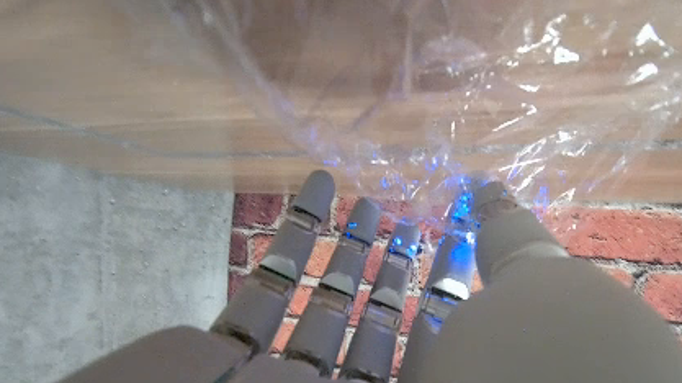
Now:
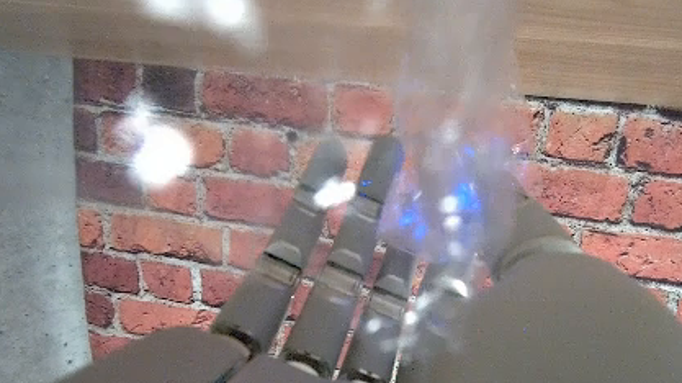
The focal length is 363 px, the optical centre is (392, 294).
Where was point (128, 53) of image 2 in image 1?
[278, 186]
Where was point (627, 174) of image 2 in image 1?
out of view
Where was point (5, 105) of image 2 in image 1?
[184, 233]
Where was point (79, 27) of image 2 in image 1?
[251, 179]
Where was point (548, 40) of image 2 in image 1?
out of view
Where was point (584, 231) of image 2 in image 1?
out of view
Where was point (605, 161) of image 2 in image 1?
out of view
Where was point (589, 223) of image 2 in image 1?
out of view
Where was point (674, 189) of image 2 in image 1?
out of view
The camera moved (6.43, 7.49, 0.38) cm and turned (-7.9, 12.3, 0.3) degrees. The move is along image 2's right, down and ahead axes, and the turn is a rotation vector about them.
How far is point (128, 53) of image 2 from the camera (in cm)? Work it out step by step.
In image 1: (278, 186)
Lens distortion: small, but non-square pixels can throw off triangulation
Estimated depth ≈ 48.4 cm
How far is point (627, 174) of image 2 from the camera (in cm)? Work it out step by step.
In image 1: out of view, so can't triangulate
Estimated depth ≈ 49.2 cm
